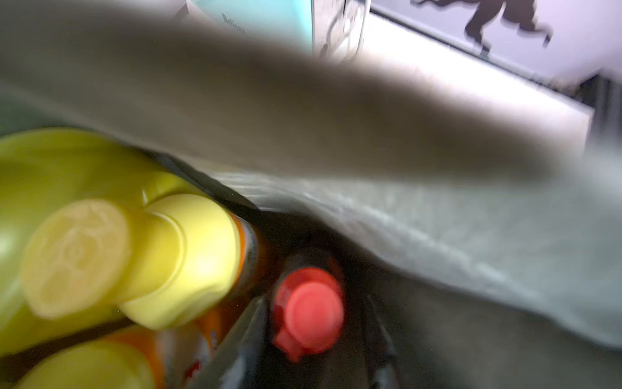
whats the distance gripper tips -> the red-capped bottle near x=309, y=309 Estimated at 2.0 centimetres.
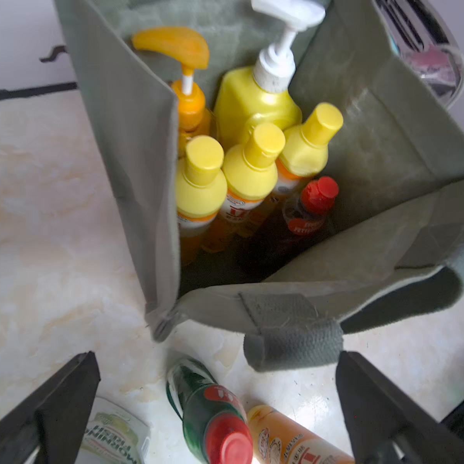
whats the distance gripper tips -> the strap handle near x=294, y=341 Estimated at 5.0 centimetres.
